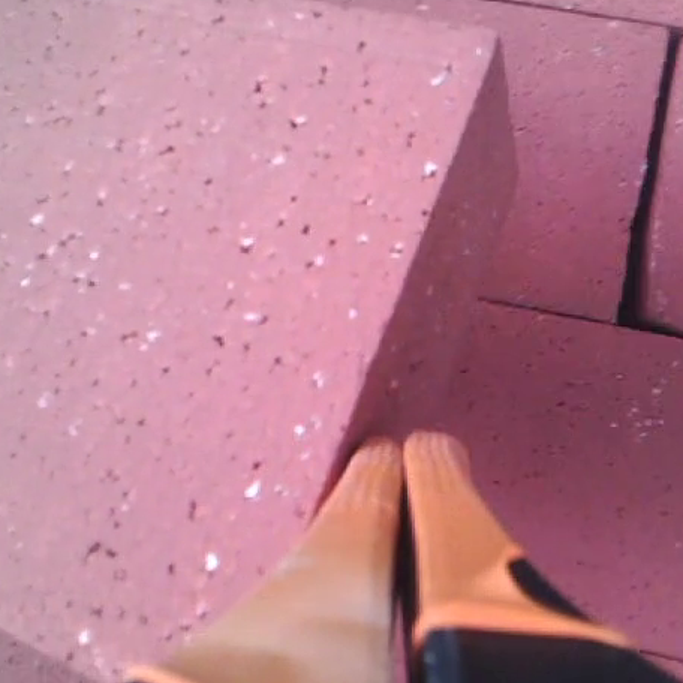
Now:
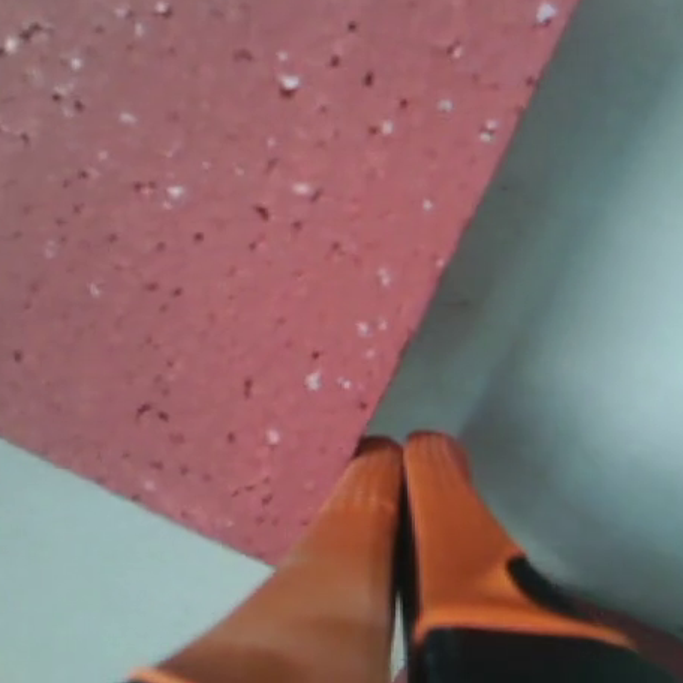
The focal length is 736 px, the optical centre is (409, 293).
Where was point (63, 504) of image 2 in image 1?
out of view
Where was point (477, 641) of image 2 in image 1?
on the gripper
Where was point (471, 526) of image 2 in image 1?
on the gripper
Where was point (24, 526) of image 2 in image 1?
out of view
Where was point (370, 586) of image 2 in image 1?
on the gripper
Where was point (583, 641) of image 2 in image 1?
on the gripper
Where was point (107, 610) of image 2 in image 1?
out of view
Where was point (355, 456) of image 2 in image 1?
on the gripper
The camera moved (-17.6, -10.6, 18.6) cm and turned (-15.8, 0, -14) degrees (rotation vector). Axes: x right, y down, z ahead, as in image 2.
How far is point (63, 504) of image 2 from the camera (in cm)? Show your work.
Same point in image 1: out of view, so can't triangulate
Depth ≈ 17.0 cm
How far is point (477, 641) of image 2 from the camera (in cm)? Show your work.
Same point in image 1: it moves with the camera, so can't triangulate
Depth ≈ 6.5 cm
